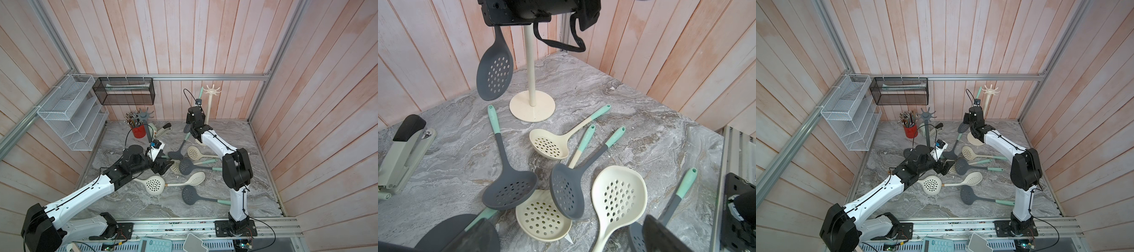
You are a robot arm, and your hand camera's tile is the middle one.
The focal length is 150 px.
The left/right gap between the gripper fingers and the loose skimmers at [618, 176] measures 11.0cm right.
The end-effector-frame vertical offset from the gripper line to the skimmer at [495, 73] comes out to 5.4cm up.
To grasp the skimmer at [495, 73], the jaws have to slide left.
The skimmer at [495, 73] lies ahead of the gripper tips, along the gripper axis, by 24.0cm.
